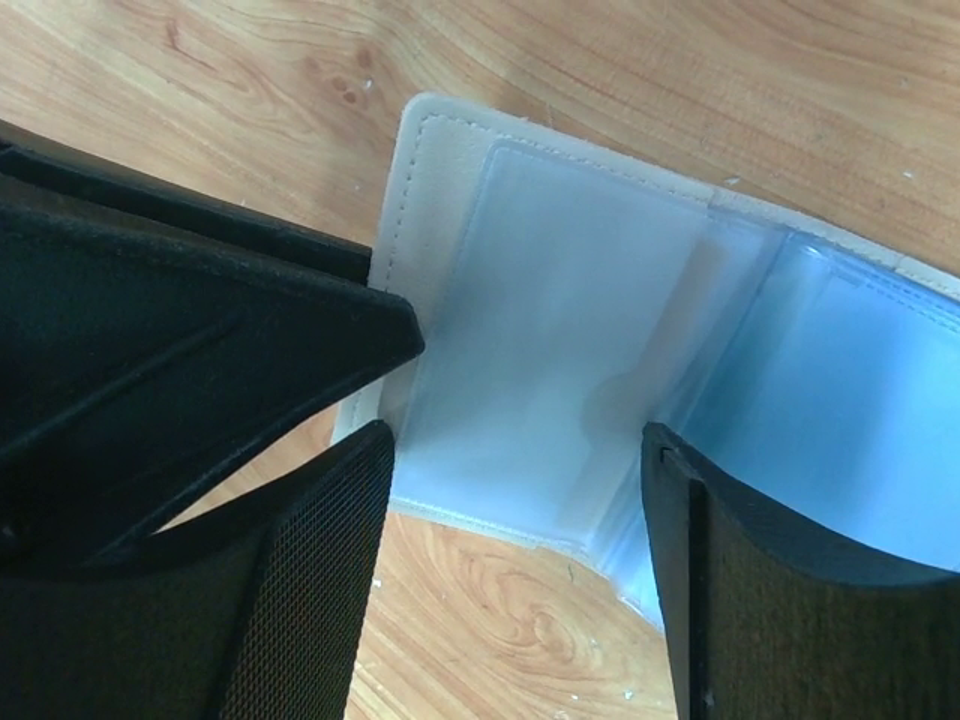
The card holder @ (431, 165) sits 0.06 m from the gripper's fingertips.
